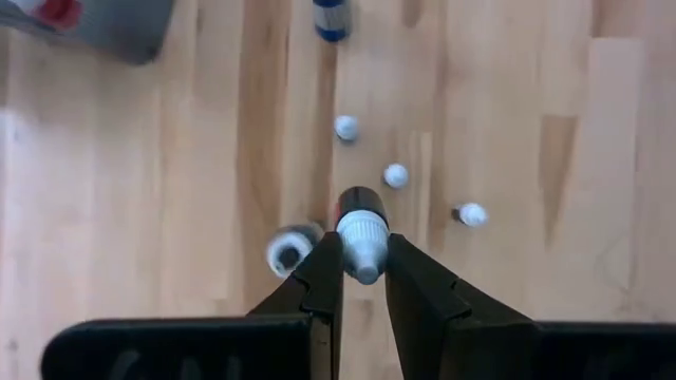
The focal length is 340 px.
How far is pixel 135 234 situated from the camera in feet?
1.03

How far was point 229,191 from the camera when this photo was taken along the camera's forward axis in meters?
0.31

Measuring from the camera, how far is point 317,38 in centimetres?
30.7

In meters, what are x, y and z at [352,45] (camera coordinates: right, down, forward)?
(0.010, -0.132, 0.306)

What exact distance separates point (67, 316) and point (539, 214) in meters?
0.44

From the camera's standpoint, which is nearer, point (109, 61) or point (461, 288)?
point (461, 288)

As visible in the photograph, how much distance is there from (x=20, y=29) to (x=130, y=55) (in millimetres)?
73

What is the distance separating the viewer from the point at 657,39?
0.968 ft

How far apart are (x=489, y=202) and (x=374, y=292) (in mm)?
130

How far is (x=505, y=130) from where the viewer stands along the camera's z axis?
0.30 meters

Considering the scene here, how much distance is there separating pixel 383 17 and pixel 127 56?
236 millimetres

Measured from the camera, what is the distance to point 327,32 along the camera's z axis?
289 mm

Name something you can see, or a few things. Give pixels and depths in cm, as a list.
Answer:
- whitish cap (363, 227): 10.4 cm

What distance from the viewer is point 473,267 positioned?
0.30 metres

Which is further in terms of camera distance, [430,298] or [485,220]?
[485,220]

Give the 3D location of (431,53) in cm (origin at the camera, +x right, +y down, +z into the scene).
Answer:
(8.1, -12.5, 30.3)

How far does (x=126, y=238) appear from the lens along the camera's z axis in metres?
0.31
